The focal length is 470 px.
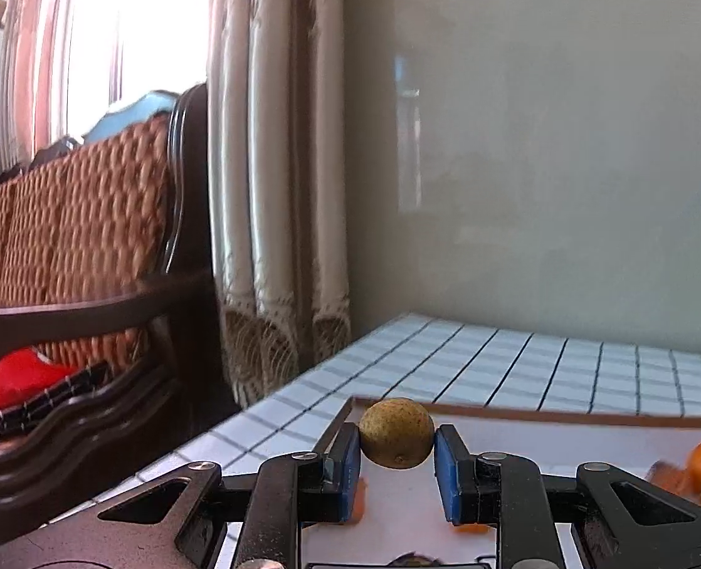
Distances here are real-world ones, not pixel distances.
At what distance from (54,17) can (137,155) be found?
138.4 cm

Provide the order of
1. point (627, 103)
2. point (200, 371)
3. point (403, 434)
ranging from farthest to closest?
point (200, 371) → point (627, 103) → point (403, 434)

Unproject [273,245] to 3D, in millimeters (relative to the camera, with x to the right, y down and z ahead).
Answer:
(-108, -55, 647)

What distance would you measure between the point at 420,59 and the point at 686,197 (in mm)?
420

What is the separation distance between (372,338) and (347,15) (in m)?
0.525

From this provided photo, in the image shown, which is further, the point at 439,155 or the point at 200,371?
the point at 200,371

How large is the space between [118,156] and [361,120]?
49.8cm

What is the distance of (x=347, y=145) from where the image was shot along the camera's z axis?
722 millimetres

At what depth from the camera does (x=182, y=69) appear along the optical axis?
103.8 centimetres

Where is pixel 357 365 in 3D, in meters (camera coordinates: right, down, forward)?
(0.007, 0.089, 0.513)

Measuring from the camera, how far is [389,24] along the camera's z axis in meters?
0.649

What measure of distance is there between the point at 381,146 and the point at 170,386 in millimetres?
512

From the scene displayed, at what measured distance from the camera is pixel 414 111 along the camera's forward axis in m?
0.655

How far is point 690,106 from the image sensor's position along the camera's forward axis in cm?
44.7

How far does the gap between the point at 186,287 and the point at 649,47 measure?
0.753m

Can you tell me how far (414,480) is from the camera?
29.9 centimetres

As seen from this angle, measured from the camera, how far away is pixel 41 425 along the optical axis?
557 mm

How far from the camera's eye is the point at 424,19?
0.620 m

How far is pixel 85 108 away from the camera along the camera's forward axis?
4.536 ft

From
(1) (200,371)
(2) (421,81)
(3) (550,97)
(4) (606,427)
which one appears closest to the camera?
(4) (606,427)

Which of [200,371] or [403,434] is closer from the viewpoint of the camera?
[403,434]

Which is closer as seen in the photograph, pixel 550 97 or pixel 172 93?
pixel 550 97

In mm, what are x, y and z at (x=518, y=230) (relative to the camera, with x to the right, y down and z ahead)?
(225, -76, 604)
